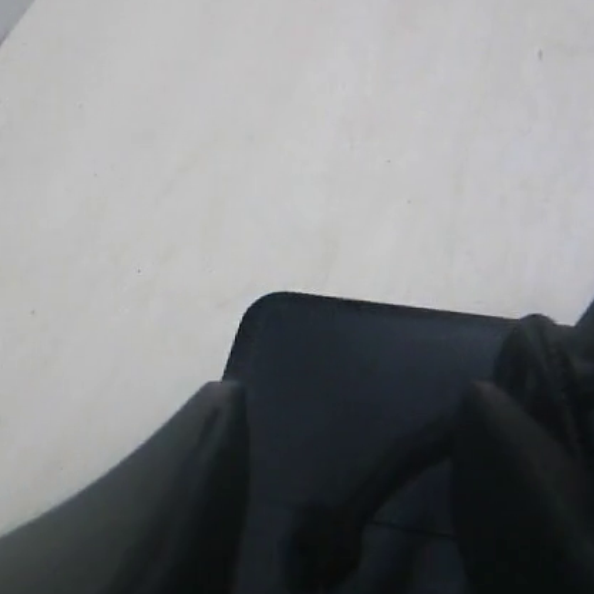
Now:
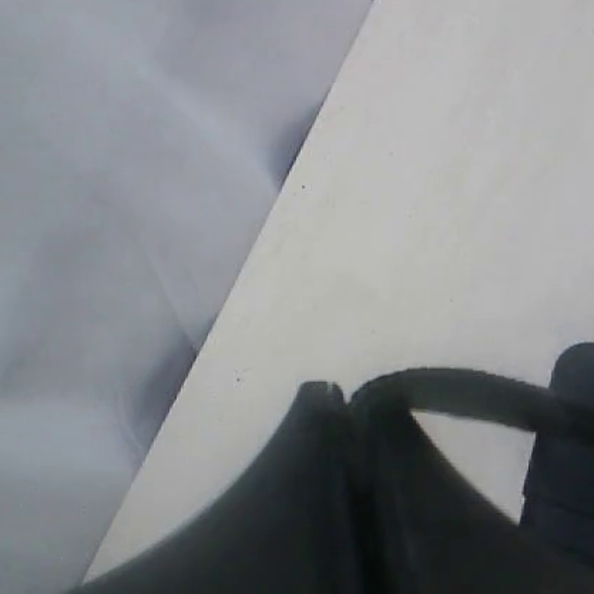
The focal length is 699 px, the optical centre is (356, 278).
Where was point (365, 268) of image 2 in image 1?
[31, 234]
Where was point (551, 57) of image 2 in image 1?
[267, 16]
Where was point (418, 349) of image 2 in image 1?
[89, 329]
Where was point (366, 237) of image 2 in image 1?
[37, 198]
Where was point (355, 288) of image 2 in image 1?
[15, 258]
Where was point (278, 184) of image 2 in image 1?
out of view
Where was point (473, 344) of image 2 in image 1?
[159, 320]
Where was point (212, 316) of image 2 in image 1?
out of view
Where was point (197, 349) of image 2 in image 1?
out of view
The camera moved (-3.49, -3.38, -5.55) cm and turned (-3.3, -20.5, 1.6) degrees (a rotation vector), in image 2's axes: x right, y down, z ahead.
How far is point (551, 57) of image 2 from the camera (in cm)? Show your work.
Match in image 1: (267, 16)
Lens distortion: small
Corrected for the turn = (267, 16) rotated by (3.3, 20.5, -1.6) degrees = (513, -37)
Parallax in y = -37 − 57 = -94 px
Pixels from centre = -37 − 278 = -315 px
Depth = (focal length × move down − pixels from centre × move ahead) / parallax = (699 × (-3.38) − (-315) × (-5.55)) / (-94) = (-2362.62 − 1748.25) / (-94) = -4110.87 / (-94) = 43.7 cm
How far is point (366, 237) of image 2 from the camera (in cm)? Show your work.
Match in image 1: (37, 198)
Lens distortion: small
Corrected for the turn = (37, 198) rotated by (3.3, 20.5, -1.6) degrees = (303, 170)
Parallax in y = 170 − 237 = -67 px
Pixels from centre = 170 − 278 = -108 px
Depth = (focal length × move down − pixels from centre × move ahead) / parallax = (699 × (-3.38) − (-108) × (-5.55)) / (-67) = (-2362.62 − 599.4) / (-67) = -2962.02 / (-67) = 44.2 cm
